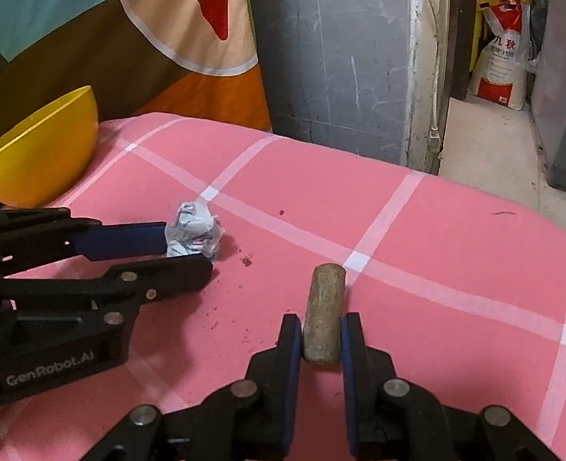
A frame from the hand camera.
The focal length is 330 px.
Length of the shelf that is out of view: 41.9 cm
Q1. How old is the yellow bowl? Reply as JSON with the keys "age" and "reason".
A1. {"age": null, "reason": "The bowl's age can't be told from the photo."}

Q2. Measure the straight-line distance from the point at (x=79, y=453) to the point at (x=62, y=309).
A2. Around 0.075 meters.

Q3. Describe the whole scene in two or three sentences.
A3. Black gripper fingers reach over a pink surface with pale crossing lines, with a small brownish cylinder between the ones at the bottom and a crumpled silvery ball by the ones on the left. Part of a yellow bowl shows at the left edge. Behind the surface are a colourful patterned cloth, a grey panel and a red and white bag.

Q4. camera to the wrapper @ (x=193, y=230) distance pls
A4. It's roughly 0.156 meters from the lens.

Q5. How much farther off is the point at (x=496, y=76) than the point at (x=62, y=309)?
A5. 0.913 meters more distance.

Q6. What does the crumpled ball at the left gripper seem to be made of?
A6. It seems to be made of thin metal foil.

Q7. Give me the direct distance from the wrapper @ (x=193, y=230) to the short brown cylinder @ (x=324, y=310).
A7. 0.077 meters or so.

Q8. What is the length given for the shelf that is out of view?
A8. The shelf's length is given as 41.9 cm.

